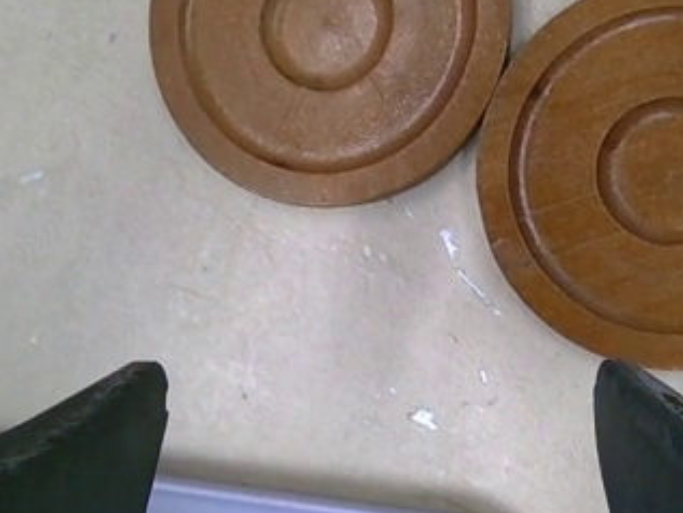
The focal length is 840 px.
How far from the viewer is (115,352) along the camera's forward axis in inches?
11.10

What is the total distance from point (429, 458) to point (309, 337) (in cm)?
5.2

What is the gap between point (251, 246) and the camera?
10.51 inches

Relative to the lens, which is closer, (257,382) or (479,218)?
(479,218)

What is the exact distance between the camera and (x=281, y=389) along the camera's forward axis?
0.27 meters

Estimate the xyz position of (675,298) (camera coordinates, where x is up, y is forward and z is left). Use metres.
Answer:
(-0.012, 0.224, -0.092)

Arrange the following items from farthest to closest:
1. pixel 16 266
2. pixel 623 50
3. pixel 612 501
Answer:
pixel 16 266 > pixel 623 50 > pixel 612 501

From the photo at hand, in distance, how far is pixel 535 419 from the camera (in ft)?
0.81

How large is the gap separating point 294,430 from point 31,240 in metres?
0.11

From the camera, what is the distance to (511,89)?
9.11 inches

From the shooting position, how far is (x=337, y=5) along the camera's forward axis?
0.25 m

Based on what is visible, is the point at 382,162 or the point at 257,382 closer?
the point at 382,162

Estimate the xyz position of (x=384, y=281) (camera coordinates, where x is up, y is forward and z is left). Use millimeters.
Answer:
(-7, 256, -14)

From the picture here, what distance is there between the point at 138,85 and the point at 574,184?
14.1 cm

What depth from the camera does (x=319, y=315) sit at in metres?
0.26

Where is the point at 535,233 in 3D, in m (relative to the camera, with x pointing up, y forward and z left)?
(0.006, 0.233, -0.055)

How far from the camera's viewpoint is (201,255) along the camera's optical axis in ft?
0.89

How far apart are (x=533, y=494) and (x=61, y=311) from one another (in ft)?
0.54

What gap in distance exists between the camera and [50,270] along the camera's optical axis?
287 mm

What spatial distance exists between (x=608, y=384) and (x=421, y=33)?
0.447ft

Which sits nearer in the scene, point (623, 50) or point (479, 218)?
point (623, 50)

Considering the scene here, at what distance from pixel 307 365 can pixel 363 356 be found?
0.02 meters

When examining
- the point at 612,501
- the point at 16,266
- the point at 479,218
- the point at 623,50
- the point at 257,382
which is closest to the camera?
the point at 612,501
